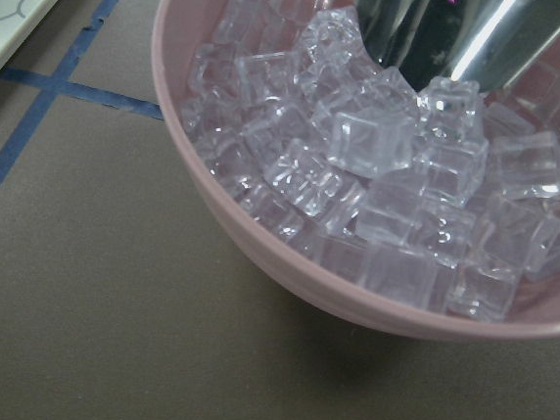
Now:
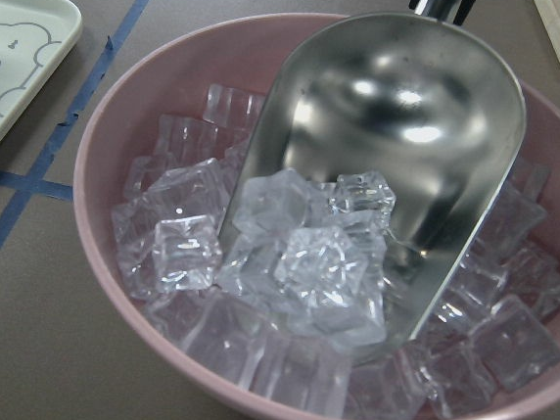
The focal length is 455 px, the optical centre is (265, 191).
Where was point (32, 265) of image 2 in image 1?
[59, 162]
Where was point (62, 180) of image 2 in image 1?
[87, 82]
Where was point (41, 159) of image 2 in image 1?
[66, 61]
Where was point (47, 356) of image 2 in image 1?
[75, 248]
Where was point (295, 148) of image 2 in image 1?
moved
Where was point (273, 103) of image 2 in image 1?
moved
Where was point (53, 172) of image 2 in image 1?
[78, 74]
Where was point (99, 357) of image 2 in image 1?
[128, 252]
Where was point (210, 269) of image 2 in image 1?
moved
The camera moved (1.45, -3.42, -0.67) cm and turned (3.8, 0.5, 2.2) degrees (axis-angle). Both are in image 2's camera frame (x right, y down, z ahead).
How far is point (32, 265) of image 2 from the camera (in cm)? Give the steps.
Match in image 1: (59, 162)
Lens distortion: small
With the camera's turn undone = (59, 162) rotated by (-3.8, -0.5, -2.2) degrees = (54, 200)
Shift in y = 200 - 265 = -65 px
Pixels from centre = 200 - 191 = 9 px
Depth = (focal length * move down - pixels from centre * move ahead) / shift = (455 * (-3.42) - 9 * (-0.67)) / (-65) = (-1556.1 - (-6.03)) / (-65) = -1550.07 / (-65) = 23.8 cm
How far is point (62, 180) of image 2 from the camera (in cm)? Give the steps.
Match in image 1: (87, 82)
Lens distortion: small
With the camera's turn undone = (87, 82) rotated by (-3.8, -0.5, -2.2) degrees = (81, 120)
Shift in y = 120 - 180 = -60 px
Pixels from centre = 120 - 191 = -71 px
Depth = (focal length * move down - pixels from centre * move ahead) / shift = (455 * (-3.42) - (-71) * (-0.67)) / (-60) = (-1556.1 - 47.57) / (-60) = -1603.67 / (-60) = 26.7 cm
